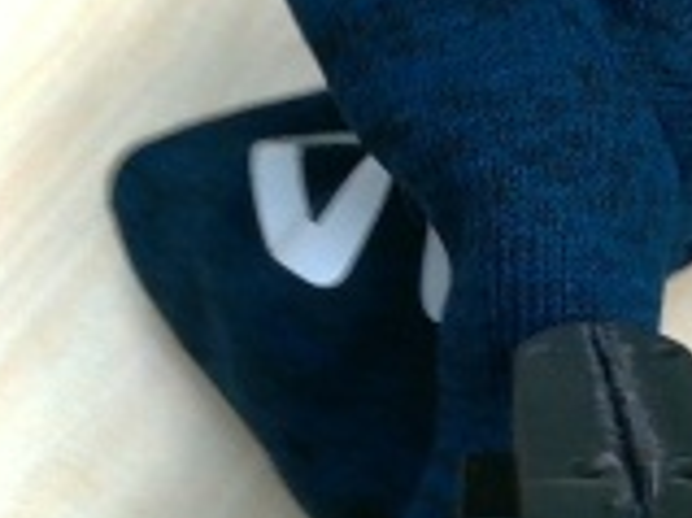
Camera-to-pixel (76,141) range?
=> 26.2 cm
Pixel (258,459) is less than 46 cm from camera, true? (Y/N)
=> Y
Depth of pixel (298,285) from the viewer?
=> 23.0 cm
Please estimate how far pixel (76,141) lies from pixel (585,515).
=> 21.4 cm
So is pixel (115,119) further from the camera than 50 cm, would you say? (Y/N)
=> N
